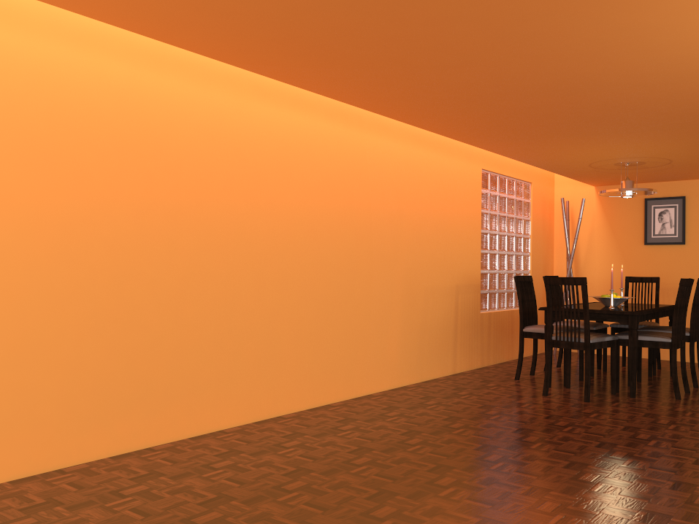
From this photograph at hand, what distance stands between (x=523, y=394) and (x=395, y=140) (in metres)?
1.96

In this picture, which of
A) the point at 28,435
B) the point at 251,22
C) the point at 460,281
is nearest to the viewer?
the point at 251,22

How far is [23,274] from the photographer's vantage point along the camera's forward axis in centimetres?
255

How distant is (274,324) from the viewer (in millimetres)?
3619

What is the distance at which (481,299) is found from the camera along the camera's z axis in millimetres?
5605

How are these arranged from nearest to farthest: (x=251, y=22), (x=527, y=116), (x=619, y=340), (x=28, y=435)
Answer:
(x=251, y=22)
(x=28, y=435)
(x=527, y=116)
(x=619, y=340)

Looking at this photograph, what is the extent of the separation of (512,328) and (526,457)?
327 cm

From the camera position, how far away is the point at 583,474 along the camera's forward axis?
8.68 ft

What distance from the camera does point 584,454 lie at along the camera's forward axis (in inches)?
116

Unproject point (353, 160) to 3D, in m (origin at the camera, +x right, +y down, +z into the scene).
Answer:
(0.03, -0.66, 4.18)

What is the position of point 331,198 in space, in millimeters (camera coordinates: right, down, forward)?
(-108, -395, 4006)

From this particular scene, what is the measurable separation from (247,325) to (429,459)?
121cm

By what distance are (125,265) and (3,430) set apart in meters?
0.82

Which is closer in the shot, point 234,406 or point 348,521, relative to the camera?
point 348,521

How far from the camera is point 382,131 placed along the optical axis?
14.5ft

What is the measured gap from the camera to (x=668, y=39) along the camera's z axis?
2.43 meters

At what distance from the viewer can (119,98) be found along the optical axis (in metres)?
2.87

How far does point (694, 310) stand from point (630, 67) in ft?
8.67

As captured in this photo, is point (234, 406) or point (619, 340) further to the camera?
point (619, 340)

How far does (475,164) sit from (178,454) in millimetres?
3581

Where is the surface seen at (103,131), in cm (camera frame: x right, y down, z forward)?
(-106, -57, 281)

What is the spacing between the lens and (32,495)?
7.73ft
